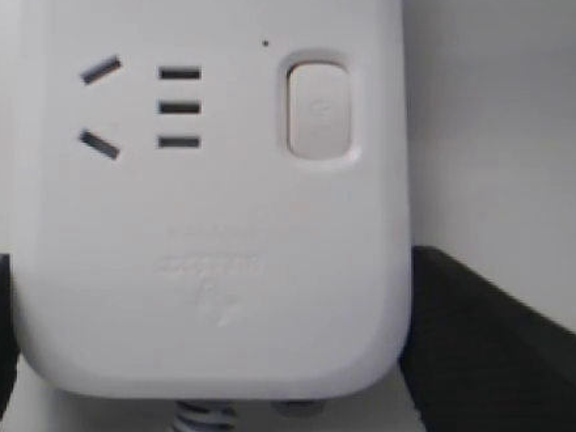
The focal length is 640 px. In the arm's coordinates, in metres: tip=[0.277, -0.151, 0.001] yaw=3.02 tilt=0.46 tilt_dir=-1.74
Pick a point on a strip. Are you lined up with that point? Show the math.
Strip: pixel (206, 261)
Going straight down, the gripper lands at: (212, 323)
Gap right in the image: about -0.001 m
Gap up in the image: about 0.012 m
Image right, in the arm's axes = (cos(yaw), sin(yaw)) = (cos(3.02), sin(3.02)) = (-0.993, 0.121)
Image up, in the arm's axes = (-sin(yaw), cos(yaw)) = (-0.121, -0.993)
Move = gap right * image right + gap up * image up = -0.001 * (-0.993, 0.121) + 0.012 * (-0.121, -0.993) = (0.000, -0.012) m
New position = tip + move = (0.277, -0.151) + (0.000, -0.012) = (0.277, -0.163) m
Length of the move = sqrt(0.000^2 + (-0.012)^2) = 0.012 m
Lined up (within 0.02 m)? 0.012 < 0.02, so yes
